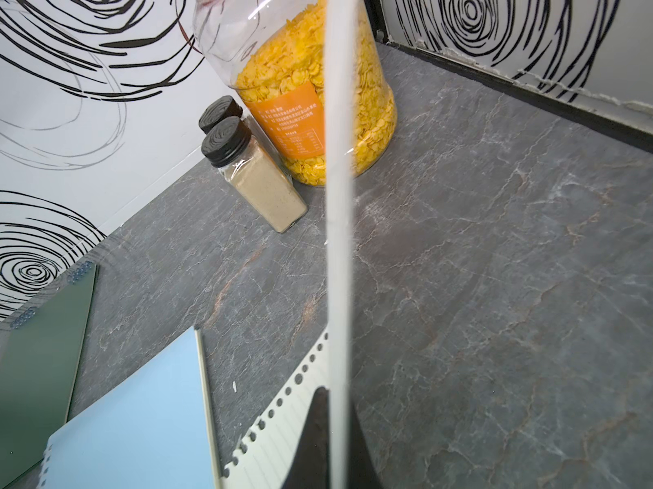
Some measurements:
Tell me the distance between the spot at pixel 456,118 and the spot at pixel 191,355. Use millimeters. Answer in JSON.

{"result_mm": 338}

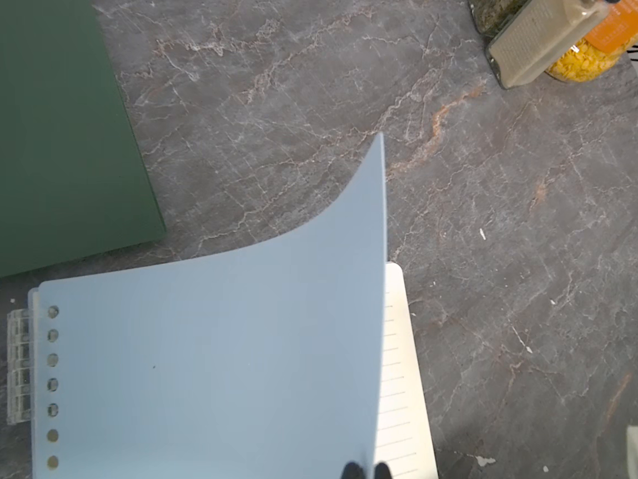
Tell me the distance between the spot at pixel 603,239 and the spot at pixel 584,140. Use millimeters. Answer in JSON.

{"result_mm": 98}

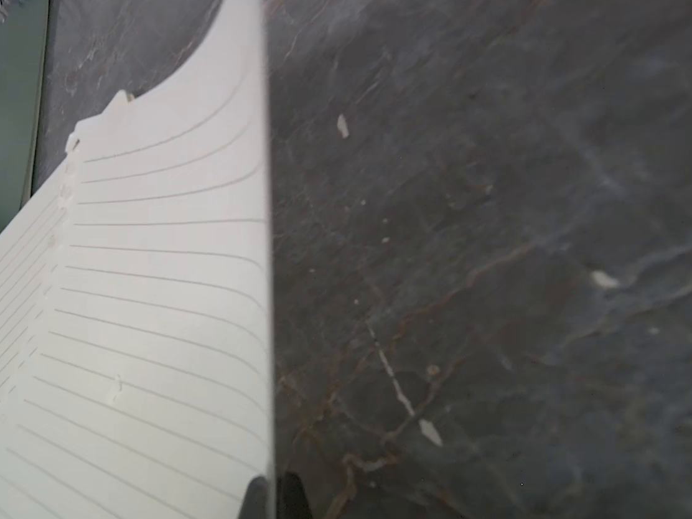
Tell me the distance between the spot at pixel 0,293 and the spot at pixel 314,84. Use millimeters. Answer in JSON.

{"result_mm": 218}

